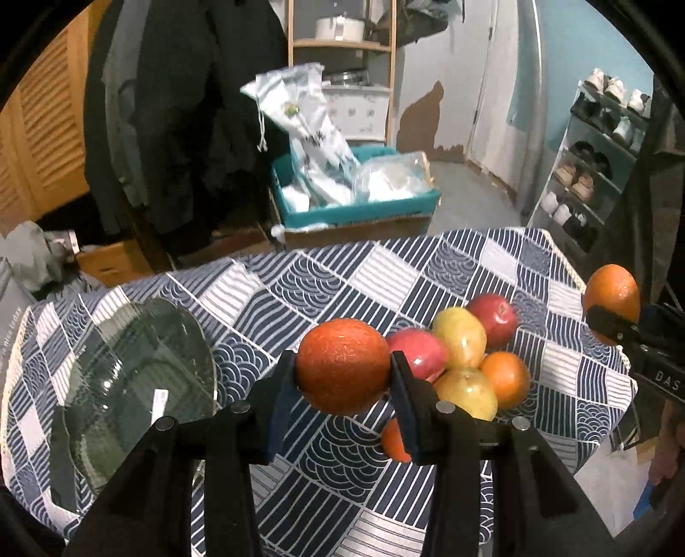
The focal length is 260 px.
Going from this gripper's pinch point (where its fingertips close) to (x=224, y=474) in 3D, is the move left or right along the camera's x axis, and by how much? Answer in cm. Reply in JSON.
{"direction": "left", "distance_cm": 2.8}

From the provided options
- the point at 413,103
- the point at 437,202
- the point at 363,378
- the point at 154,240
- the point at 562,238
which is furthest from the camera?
the point at 413,103

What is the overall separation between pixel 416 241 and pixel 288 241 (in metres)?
0.254

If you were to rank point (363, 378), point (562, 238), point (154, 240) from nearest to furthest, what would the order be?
point (363, 378), point (154, 240), point (562, 238)

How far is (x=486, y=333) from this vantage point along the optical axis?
26.4 cm

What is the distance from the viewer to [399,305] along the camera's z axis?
32.8cm

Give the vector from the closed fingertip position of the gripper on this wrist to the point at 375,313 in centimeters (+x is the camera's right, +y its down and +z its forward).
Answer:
(4.2, -0.5, 18.7)

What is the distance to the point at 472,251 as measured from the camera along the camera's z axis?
14.92 inches

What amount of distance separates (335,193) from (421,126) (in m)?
1.335

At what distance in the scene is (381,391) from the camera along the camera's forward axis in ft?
0.352

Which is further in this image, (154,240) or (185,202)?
(154,240)

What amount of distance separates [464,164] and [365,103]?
137.5 cm

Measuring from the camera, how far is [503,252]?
0.389m

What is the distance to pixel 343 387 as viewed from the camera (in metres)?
0.100

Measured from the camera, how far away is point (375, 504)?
171mm

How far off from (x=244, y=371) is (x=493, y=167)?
75.15 inches

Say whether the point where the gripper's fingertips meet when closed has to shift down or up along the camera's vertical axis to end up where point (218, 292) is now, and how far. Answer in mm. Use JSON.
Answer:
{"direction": "up", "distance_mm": 31}

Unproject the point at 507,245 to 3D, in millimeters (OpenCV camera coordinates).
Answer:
(295, -77, 394)

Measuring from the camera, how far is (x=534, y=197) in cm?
112.8

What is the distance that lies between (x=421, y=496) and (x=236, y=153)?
659 mm

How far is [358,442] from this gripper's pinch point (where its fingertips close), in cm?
13.9

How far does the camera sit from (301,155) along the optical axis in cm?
48.3

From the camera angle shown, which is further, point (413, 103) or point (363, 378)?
point (413, 103)

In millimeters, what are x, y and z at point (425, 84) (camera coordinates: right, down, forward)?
(513, -1239, 1173)

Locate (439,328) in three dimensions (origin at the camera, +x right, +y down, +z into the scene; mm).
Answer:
(103, 41, 260)

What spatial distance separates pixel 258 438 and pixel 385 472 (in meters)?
0.194
